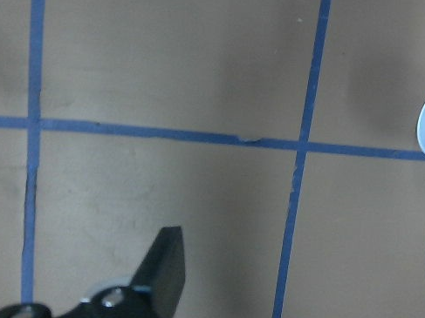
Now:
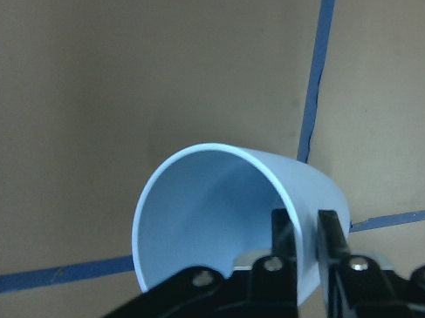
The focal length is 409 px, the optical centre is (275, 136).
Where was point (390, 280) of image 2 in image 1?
on the gripper
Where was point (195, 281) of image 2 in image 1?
on the gripper
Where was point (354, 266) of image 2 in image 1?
on the gripper
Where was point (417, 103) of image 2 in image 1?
out of view
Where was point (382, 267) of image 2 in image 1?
on the gripper
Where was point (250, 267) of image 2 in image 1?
on the gripper
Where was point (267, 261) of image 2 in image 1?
on the gripper
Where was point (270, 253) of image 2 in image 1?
on the gripper
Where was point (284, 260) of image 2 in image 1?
on the gripper
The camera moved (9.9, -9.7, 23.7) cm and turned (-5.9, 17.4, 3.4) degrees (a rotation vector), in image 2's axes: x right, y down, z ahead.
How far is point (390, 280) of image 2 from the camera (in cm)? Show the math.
Same point in image 1: it moves with the camera, so can't triangulate
Depth ≈ 10.7 cm
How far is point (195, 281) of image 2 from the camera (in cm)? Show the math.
Same point in image 1: it moves with the camera, so can't triangulate
Depth ≈ 10.6 cm
